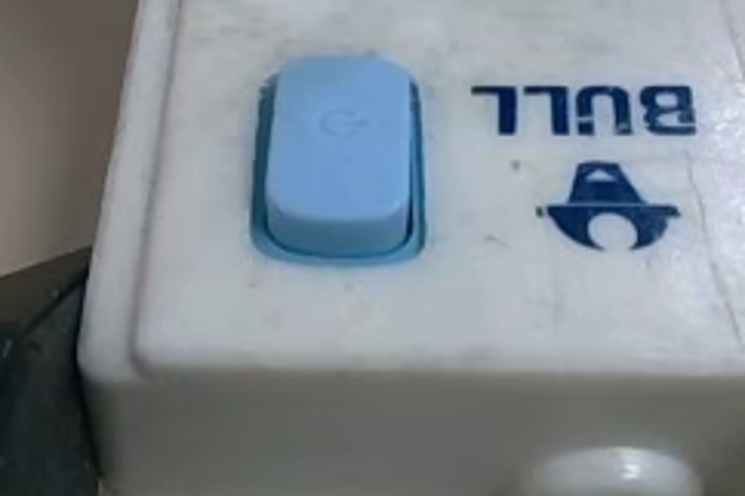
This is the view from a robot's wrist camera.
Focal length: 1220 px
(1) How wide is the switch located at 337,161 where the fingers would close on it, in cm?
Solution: 1.2 centimetres
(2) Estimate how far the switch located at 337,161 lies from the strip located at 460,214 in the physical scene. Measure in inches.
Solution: 0.4 inches
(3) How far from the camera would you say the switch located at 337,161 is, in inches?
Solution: 3.6 inches
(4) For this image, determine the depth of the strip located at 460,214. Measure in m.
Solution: 0.092 metres
